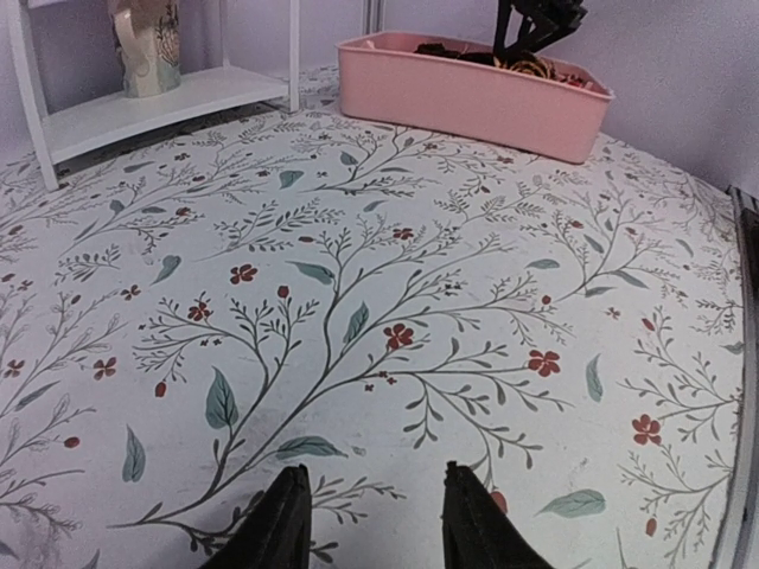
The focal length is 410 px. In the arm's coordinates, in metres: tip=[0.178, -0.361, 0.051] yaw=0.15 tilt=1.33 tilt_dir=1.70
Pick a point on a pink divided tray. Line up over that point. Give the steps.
Pink divided tray: pixel (396, 85)
Going straight down, the gripper lands at: (367, 529)
Error right in the image ≈ 0.019 m
Error up in the image ≈ 0.392 m
Image right, in the arm's axes = (cos(yaw), sin(yaw)) = (cos(0.15), sin(0.15)) = (0.989, 0.149)
Image up, in the arm's axes = (-sin(yaw), cos(yaw)) = (-0.149, 0.989)
Move = error right × image right + error up × image up = 0.019 × (0.989, 0.149) + 0.392 × (-0.149, 0.989) = (-0.040, 0.391) m
Target = tip + move = (0.178, -0.361) + (-0.040, 0.391) = (0.138, 0.030) m
Distance to move = √((-0.040)² + 0.391²) = 0.393 m
Lined up before moving (within 0.02 m)? 0.393 ≥ 0.02, so no
